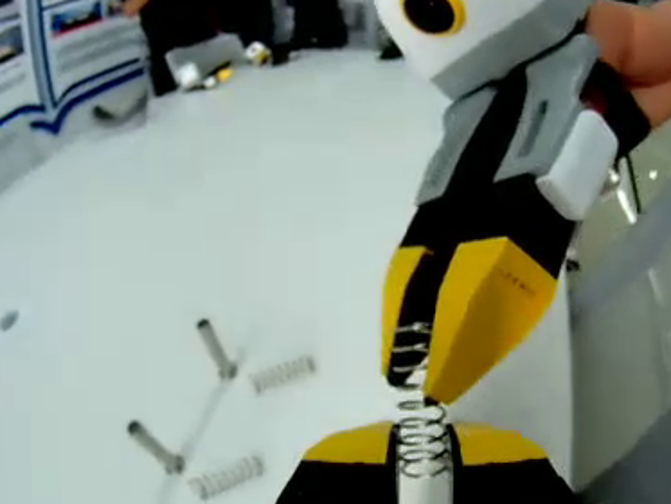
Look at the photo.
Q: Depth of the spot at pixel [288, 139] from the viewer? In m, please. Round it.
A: ~0.67 m
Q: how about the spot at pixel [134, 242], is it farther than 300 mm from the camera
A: yes
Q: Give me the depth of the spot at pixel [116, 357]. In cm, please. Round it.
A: ~31 cm
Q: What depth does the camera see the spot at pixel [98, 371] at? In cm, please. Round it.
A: ~29 cm
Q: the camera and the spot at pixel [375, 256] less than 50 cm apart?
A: yes
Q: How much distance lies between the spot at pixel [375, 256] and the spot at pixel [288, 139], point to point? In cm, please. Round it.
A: ~38 cm
